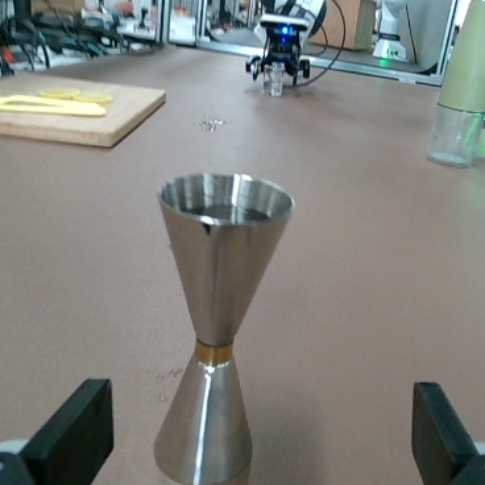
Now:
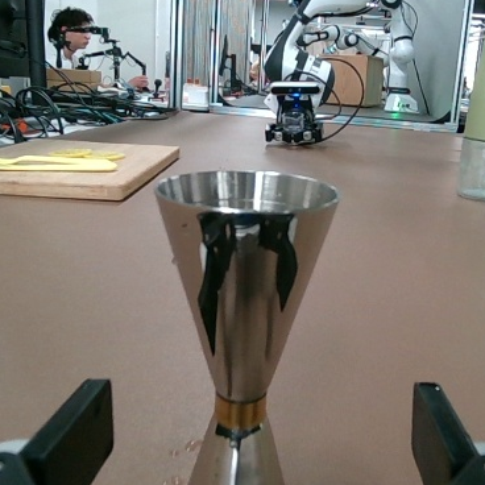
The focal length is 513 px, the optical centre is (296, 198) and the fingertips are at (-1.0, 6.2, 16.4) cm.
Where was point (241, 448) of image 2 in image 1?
[213, 377]
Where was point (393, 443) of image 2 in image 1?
[333, 379]
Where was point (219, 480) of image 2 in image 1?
[196, 399]
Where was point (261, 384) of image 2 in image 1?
[230, 334]
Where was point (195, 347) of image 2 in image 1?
[178, 293]
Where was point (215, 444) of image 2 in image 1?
[194, 374]
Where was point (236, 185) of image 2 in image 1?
[218, 186]
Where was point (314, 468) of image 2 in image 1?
[268, 394]
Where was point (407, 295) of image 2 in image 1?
[365, 255]
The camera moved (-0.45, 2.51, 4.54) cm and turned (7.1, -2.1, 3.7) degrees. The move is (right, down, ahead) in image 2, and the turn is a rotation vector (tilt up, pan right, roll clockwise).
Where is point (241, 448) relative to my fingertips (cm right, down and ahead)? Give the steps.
Match in image 1: (213, 377)
Lens distortion: small
With the camera's turn undone = (213, 377) rotated by (-7.1, 2.1, -3.7) degrees = (243, 456)
Shift in y = 456 − 448 = 8 px, too small to triangulate
Estimated depth ≈ 14.7 cm
Right of the camera = (x − centre x) × depth / focal length = (241 − 296) × 14.7 / 513 = -1.6 cm
Down from the camera = (y − centre y) × depth / focal length = (448 − 198) × 14.7 / 513 = 7.2 cm
Offset = (right, down, depth) − fingertips = (-1.6, 7.2, 14.7) − (-1.0, 6.2, 16.4) = (-0.6, 1.0, -1.7) cm
Between the fingers? yes
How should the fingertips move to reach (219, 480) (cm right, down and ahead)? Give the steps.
Match in image 1: (196, 399)
Lens distortion: small
With the camera's turn undone = (196, 399) rotated by (-7.1, 2.1, -3.7) degrees = (226, 481)
Shift in x = 226 − 219 = 7 px, too small to triangulate
Estimated depth ≈ 14.8 cm
Right of the camera = (x − centre x) × depth / focal length = (219 − 296) × 14.8 / 513 = -2.2 cm
Down from the camera = (y − centre y) × depth / focal length = (480 − 198) × 14.8 / 513 = 8.1 cm
Offset = (right, down, depth) − fingertips = (-2.2, 8.1, 14.8) − (-1.0, 6.2, 16.4) = (-1.2, 1.9, -1.6) cm
Between the fingers? no
